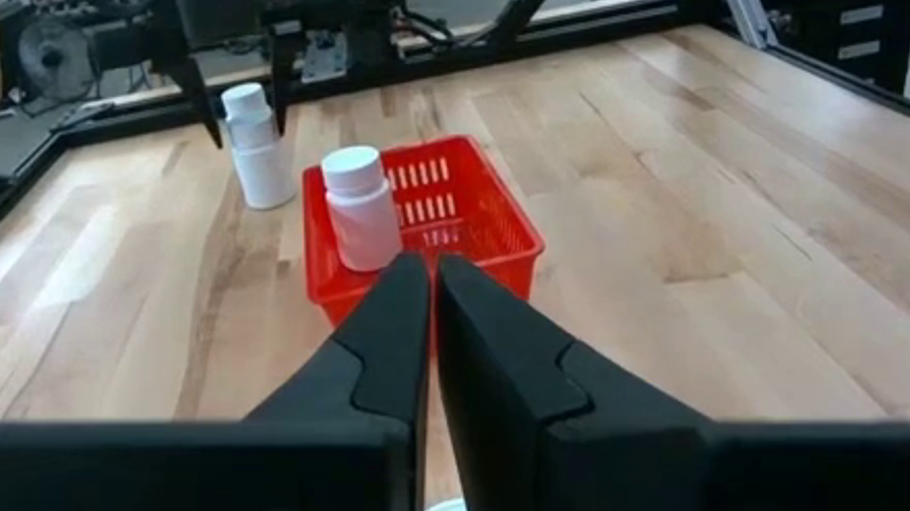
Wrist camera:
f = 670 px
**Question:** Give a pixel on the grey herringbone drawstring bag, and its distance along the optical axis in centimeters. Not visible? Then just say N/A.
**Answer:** N/A

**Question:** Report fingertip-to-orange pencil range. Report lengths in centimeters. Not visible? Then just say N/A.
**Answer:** N/A

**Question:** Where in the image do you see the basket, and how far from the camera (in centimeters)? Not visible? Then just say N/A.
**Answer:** (478, 201), 40.4cm

